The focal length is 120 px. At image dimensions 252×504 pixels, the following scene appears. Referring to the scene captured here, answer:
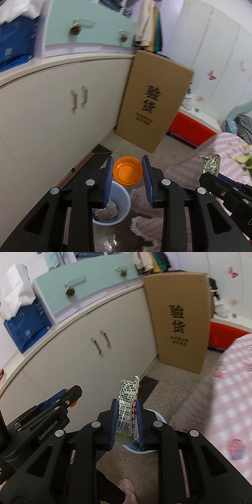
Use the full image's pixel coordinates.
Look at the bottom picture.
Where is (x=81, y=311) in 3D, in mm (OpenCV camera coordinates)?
(-211, -312, 478)

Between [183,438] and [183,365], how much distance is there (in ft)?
3.466

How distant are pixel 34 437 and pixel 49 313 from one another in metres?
0.597

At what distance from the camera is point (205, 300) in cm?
48.1

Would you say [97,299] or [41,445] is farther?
[97,299]

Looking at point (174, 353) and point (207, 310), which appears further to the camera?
point (174, 353)

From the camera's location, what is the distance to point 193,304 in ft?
1.815

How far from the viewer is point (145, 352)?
38.41 inches

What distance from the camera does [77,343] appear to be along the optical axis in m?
0.501

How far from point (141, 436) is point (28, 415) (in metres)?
0.153

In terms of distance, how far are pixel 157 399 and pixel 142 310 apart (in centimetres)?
69.6

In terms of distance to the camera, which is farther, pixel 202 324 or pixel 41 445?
pixel 202 324

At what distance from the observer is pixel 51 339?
40.3cm

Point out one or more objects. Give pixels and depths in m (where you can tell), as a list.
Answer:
- crumpled silver snack wrapper (127, 405): 0.113 m
- pink checked cloth (250, 399)
- pink slipper (127, 487)

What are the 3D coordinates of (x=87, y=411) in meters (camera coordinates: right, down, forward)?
(-0.235, 0.205, 0.689)

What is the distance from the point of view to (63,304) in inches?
17.83

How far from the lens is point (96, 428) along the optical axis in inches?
2.97

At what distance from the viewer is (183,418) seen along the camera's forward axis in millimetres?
341
